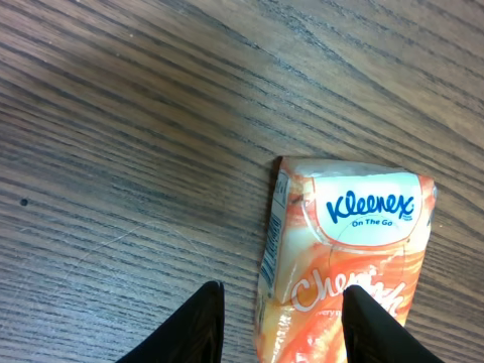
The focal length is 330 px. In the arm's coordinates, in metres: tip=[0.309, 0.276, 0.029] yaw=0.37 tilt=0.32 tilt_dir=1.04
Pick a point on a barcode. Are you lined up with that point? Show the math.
Barcode: at (267, 270)
Where the gripper would land: (271, 265)
Error right in the picture ≈ -0.001 m
Error up in the picture ≈ -0.004 m
Picture right, in the arm's axes = (cos(yaw), sin(yaw)) = (cos(0.37), sin(0.37)) = (0.932, 0.362)
Picture up, in the arm's axes = (-sin(yaw), cos(yaw)) = (-0.362, 0.932)
Move = error right × picture right + error up × picture up = -0.001 × (0.932, 0.362) + (-0.004) × (-0.362, 0.932) = (0.001, -0.004) m
Goal = tip + move = (0.309, 0.276) + (0.001, -0.004) = (0.310, 0.272) m
Distance to move = √(0.001² + (-0.004)²) = 0.004 m
Lined up (within 0.02 m)? 0.004 < 0.02, so yes
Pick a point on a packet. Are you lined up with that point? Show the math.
Packet: at (348, 233)
Where the gripper would land: (271, 265)
Error right in the picture ≈ 0.024 m
Error up in the picture ≈ 0.013 m
Picture right, in the arm's axes = (cos(yaw), sin(yaw)) = (cos(0.37), sin(0.37)) = (0.932, 0.362)
Picture up, in the arm's axes = (-sin(yaw), cos(yaw)) = (-0.362, 0.932)
Move = error right × picture right + error up × picture up = 0.024 × (0.932, 0.362) + 0.013 × (-0.362, 0.932) = (0.018, 0.021) m
Goal = tip + move = (0.309, 0.276) + (0.018, 0.021) = (0.327, 0.297) m
Distance to move = √(0.018² + 0.021²) = 0.028 m
Lined up (within 0.02 m)? 0.028 ≥ 0.02, so no
